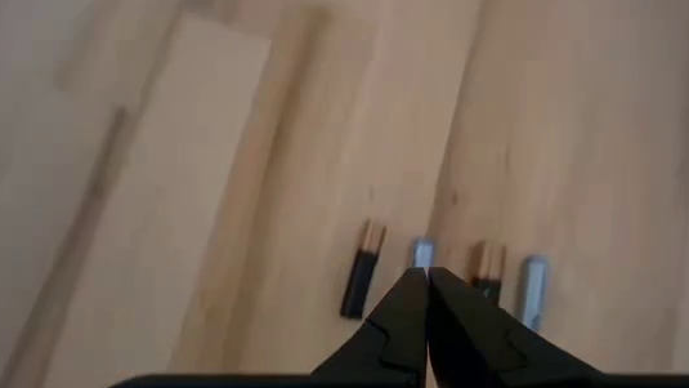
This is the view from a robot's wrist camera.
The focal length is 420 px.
- What is the separation between the fingertips and the silvery-blue battery at pixel (535,266)? Give it in cm.
- 11 centimetres
- What is the separation between the fingertips and the black-and-copper battery at pixel (372,237)? Give it in cm.
- 8 centimetres
